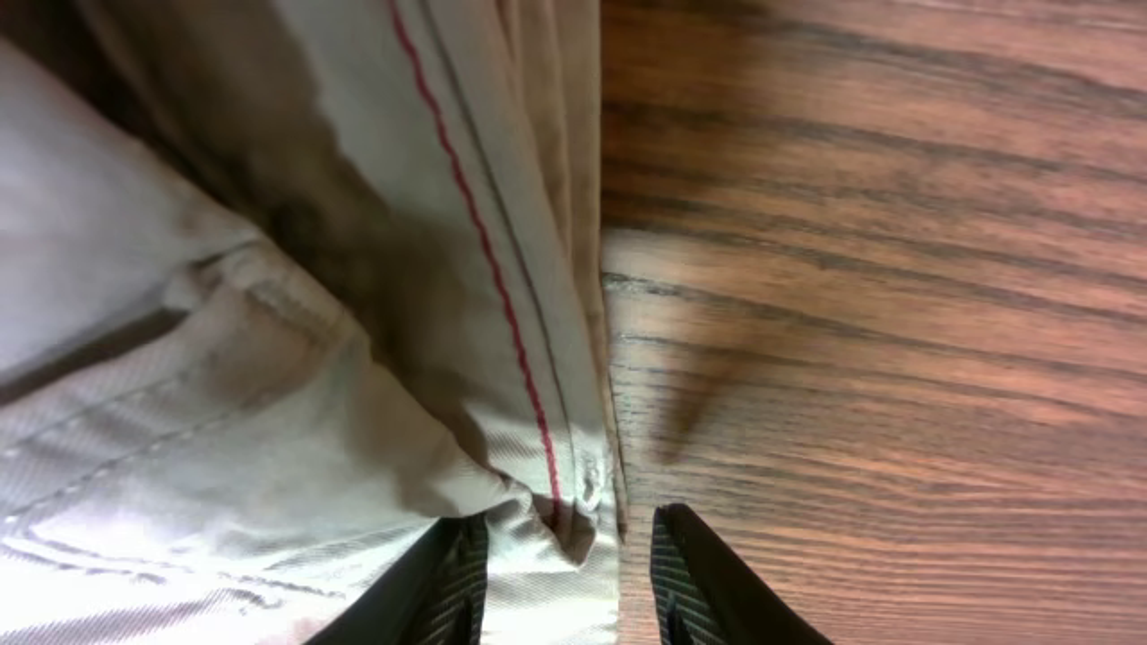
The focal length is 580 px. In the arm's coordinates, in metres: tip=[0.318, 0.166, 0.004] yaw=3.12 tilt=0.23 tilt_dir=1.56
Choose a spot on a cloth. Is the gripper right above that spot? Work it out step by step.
Cloth: at (276, 404)
Spot straight below the gripper: (567, 502)
Gap right in the image ~ -0.037 m
Gap up in the image ~ 0.033 m
Image right, in the arm's axes = (cos(yaw), sin(yaw)) = (cos(3.12), sin(3.12)) = (-1.000, 0.022)
Image up, in the arm's axes = (-sin(yaw), cos(yaw)) = (-0.022, -1.000)
Move = gap right * image right + gap up * image up = -0.037 * (-1.000, 0.022) + 0.033 * (-0.022, -1.000) = (0.036, -0.034) m
Target = tip + move = (0.318, 0.166) + (0.036, -0.034) = (0.354, 0.132) m
Length of the move = sqrt(0.036**2 + (-0.034)**2) = 0.050 m
Lined up (within 0.02 m)? 0.050 >= 0.02, so no
